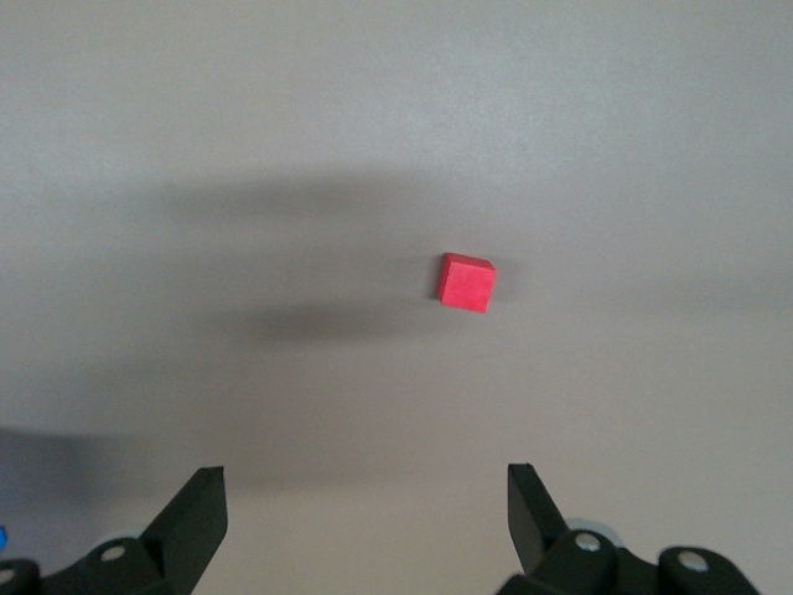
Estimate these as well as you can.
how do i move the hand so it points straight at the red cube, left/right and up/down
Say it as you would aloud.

Six centimetres right; five centimetres up

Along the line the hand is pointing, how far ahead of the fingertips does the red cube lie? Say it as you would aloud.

Twenty centimetres

